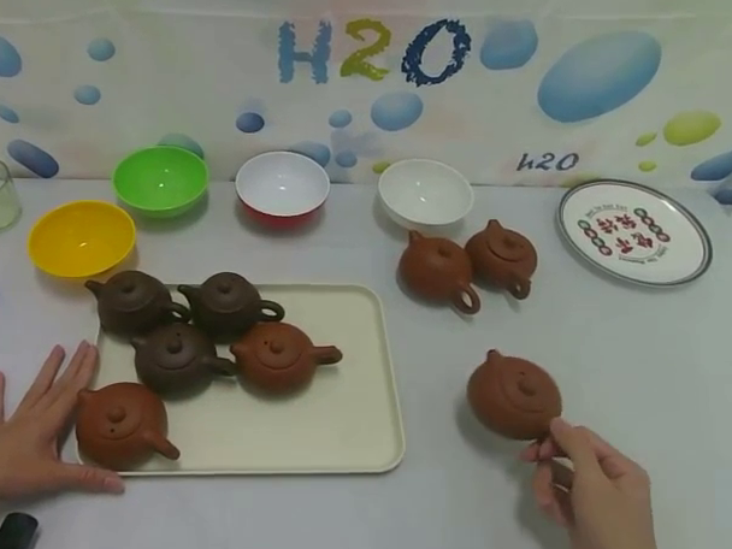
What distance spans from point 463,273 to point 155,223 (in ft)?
1.211

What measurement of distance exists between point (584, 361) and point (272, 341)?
34.8 centimetres

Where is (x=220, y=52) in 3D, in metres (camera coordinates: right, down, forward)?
(-0.149, -0.255, 0.562)

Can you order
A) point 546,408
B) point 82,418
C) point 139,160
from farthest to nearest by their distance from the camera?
point 139,160
point 546,408
point 82,418

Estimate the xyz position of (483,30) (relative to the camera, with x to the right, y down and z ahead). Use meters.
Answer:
(0.117, -0.272, 0.586)

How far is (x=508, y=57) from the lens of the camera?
620 mm

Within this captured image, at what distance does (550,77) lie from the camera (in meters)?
0.650

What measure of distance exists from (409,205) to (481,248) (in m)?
0.100

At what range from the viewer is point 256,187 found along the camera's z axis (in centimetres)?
65.2

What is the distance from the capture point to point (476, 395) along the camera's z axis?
554mm

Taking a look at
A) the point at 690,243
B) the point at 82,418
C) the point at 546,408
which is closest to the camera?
the point at 82,418

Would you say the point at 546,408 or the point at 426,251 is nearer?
the point at 546,408

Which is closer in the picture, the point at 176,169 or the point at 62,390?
the point at 62,390

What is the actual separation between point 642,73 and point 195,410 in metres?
0.612

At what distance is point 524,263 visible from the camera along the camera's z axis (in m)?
0.686

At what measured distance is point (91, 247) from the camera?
0.594 m

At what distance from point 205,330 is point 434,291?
0.834 ft

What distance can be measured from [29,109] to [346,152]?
37.8 centimetres

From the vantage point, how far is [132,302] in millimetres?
538

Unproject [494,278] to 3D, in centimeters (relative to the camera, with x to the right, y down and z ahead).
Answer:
(13.9, 0.3, 67.9)

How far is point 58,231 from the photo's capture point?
0.584 metres

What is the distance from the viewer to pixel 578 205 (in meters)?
0.795
